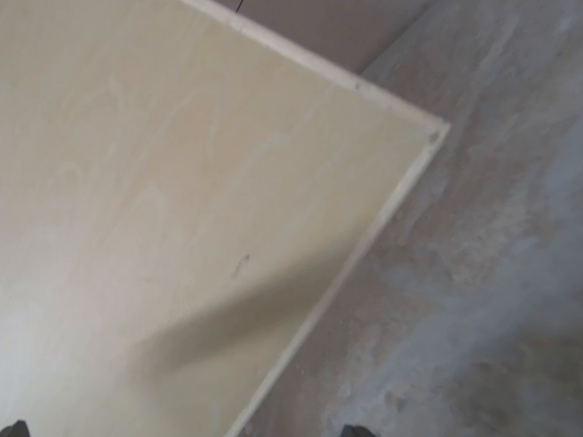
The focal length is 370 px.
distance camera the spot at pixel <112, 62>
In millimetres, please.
113 mm.
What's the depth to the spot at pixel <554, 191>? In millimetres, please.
129 mm.
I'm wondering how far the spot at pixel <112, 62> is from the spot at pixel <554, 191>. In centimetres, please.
13.5 cm.
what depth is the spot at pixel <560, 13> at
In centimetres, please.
15.1 cm.
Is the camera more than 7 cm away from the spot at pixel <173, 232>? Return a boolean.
True
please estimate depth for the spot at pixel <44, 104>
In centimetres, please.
11.2 cm.
